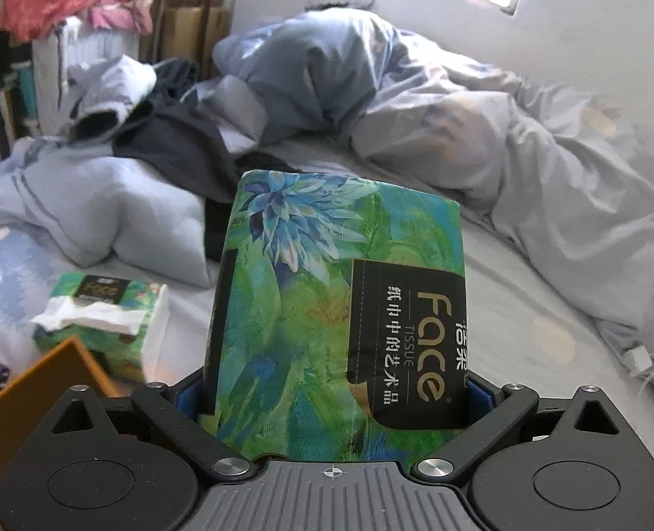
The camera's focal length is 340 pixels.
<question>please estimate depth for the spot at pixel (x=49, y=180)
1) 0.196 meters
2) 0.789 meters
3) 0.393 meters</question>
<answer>3</answer>
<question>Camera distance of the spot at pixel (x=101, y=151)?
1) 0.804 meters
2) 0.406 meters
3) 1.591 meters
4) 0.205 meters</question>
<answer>2</answer>
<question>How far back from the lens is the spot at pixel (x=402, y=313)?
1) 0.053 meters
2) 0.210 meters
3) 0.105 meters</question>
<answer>3</answer>
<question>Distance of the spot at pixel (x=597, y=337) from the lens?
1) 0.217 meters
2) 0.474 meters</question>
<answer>2</answer>
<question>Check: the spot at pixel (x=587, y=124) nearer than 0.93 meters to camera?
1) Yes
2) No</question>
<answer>1</answer>
